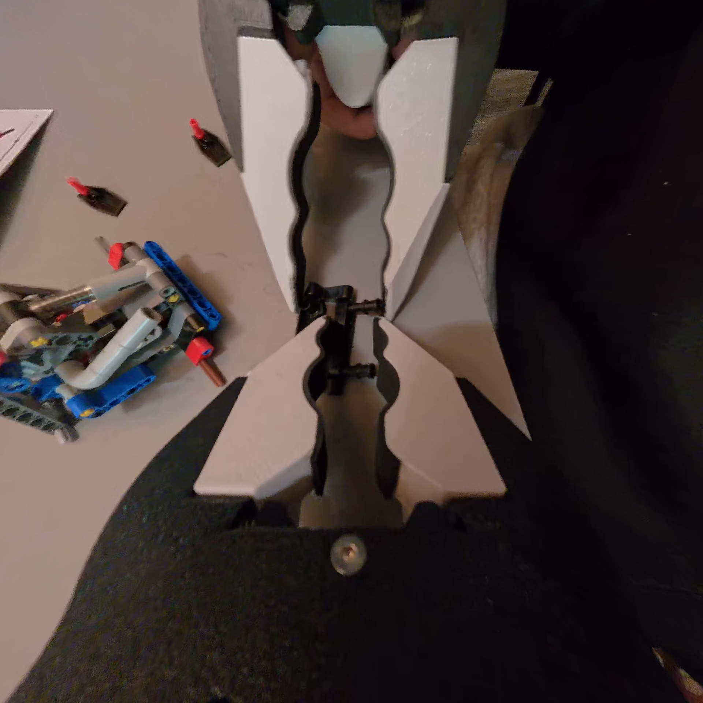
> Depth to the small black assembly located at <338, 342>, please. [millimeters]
150 mm
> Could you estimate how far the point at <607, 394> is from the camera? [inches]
5.4 in
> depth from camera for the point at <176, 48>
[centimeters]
21.5 cm
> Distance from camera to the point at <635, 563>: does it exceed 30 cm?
nope
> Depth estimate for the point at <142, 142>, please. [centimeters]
19.4 cm
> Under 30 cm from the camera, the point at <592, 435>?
yep
